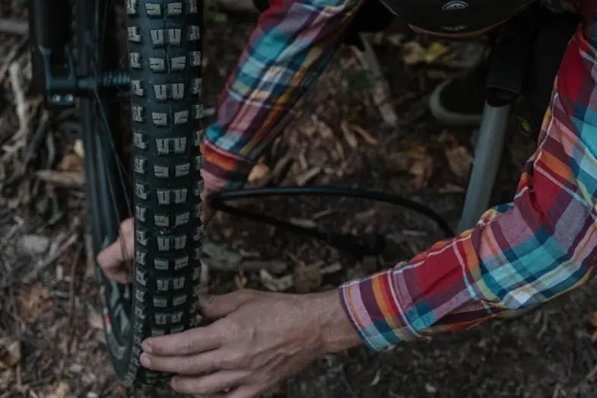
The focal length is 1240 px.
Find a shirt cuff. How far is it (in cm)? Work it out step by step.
Position in the image: (376, 312)
Edges: (354, 281), (397, 343)
Size in pixels = sqrt((397 - 354)^2 + (343 - 281)^2) = 75 px
Physical size ≈ 7.2 cm
Distance = focal length * physical size / size in pixels = 1240 * 7.2 / 75 = 119.0 cm
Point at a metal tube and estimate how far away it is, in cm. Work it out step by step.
Position in the image: (484, 163)
Edges: (466, 229), (500, 107)
Size in pixels = sqrt((500 - 466)^2 + (229 - 107)^2) = 127 px
Physical size ≈ 14.1 cm
Distance = focal length * physical size / size in pixels = 1240 * 14.1 / 127 = 137.7 cm
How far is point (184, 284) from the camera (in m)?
1.15
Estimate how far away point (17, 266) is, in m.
1.49
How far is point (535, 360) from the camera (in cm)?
145.5
